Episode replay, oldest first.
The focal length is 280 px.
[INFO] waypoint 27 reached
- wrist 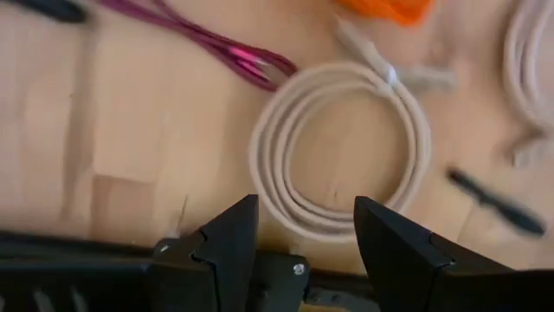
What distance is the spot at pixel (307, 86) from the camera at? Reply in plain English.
In camera coordinates, the spot at pixel (307, 86) has a depth of 0.208 m.
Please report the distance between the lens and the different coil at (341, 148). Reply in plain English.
The z-distance from the camera to the different coil at (341, 148) is 0.232 m.
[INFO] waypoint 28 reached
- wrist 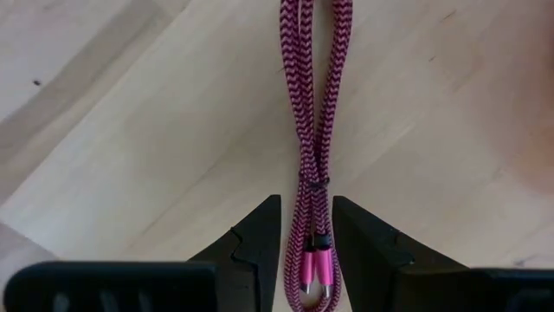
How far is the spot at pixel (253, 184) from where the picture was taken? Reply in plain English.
The spot at pixel (253, 184) has a depth from the camera of 0.120 m.
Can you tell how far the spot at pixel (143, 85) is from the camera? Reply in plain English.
The spot at pixel (143, 85) has a depth from the camera of 0.103 m.
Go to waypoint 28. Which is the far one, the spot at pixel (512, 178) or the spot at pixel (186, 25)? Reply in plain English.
From the camera's viewpoint, the farther of the spot at pixel (512, 178) and the spot at pixel (186, 25) is the spot at pixel (512, 178).
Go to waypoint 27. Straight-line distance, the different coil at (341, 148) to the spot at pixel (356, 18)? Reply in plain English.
As the crow flies, the different coil at (341, 148) to the spot at pixel (356, 18) is 0.099 m.
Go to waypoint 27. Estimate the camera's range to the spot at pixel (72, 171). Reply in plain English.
From where the picture was taken, the spot at pixel (72, 171) is about 0.214 m away.
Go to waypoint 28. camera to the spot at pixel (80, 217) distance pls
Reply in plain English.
Looking through the camera, the spot at pixel (80, 217) is about 0.116 m away.
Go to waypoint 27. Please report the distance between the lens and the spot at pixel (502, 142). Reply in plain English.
Looking through the camera, the spot at pixel (502, 142) is about 0.247 m away.
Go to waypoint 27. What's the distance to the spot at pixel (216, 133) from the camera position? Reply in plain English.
The distance between the lens and the spot at pixel (216, 133) is 0.218 m.
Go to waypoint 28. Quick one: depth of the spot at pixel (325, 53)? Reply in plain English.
Measured from the camera, the spot at pixel (325, 53) is 0.106 m away.
